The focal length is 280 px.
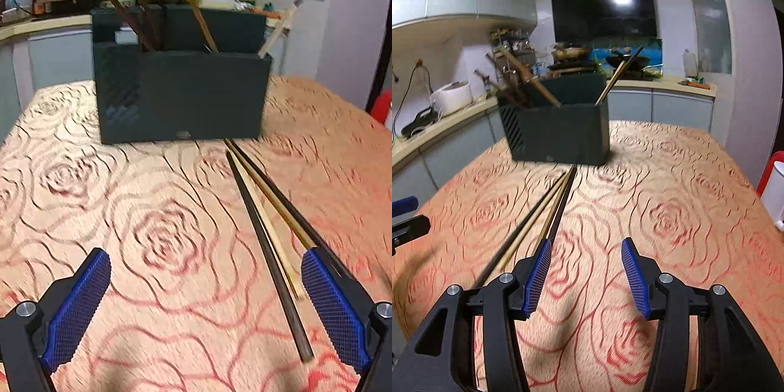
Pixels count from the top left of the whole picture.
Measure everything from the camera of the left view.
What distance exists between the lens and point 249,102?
33.3 centimetres

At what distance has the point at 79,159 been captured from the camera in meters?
0.313

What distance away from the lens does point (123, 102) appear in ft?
1.004

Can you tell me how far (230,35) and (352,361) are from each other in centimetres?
35.0

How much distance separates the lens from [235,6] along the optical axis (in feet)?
4.496

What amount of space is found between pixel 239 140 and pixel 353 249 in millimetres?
205

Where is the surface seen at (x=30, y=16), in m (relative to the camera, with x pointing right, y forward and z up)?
(-0.886, 1.092, 0.926)

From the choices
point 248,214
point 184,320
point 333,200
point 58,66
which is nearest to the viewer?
point 184,320

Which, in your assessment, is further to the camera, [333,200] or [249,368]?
[333,200]

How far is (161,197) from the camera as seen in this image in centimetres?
27.1

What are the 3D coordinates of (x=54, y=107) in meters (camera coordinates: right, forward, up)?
(-0.248, 0.431, 0.150)

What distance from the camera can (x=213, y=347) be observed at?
0.163 meters

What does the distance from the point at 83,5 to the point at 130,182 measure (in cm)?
120.6

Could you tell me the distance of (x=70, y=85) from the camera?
0.512 m

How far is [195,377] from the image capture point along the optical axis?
147 millimetres

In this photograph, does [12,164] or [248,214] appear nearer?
[248,214]

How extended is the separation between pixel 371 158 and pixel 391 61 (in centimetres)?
225.0

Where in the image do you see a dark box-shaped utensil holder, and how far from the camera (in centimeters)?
[182, 99], 31.5 centimeters
